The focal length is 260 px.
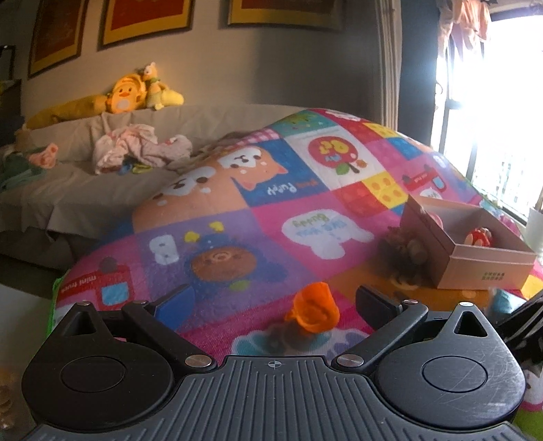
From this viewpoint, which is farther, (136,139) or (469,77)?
(469,77)

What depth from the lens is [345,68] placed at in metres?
1.298

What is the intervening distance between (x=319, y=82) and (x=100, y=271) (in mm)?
1471

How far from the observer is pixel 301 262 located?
0.339m

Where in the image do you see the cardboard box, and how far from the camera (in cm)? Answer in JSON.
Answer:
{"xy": [487, 269], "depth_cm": 25.7}

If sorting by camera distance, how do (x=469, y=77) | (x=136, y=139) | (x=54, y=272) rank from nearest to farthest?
(x=54, y=272) < (x=136, y=139) < (x=469, y=77)

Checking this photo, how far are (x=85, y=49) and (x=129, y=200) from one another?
4.879 feet

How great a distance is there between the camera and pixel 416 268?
1.072 feet

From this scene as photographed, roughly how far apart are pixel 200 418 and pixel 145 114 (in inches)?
58.15

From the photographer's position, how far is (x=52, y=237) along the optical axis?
742 millimetres

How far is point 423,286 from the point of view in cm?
29.0

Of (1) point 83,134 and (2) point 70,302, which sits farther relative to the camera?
(1) point 83,134

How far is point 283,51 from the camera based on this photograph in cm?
126.9

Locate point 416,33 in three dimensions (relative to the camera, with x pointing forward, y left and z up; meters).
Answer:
(0.910, -0.749, 0.978)

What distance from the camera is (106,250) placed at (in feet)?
1.041

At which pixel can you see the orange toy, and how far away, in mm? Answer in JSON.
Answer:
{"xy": [313, 312], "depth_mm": 228}

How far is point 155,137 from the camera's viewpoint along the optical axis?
3.559 feet

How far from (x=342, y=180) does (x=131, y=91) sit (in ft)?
4.561

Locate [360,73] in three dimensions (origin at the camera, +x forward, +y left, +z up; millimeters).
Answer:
(1147, -470, 780)
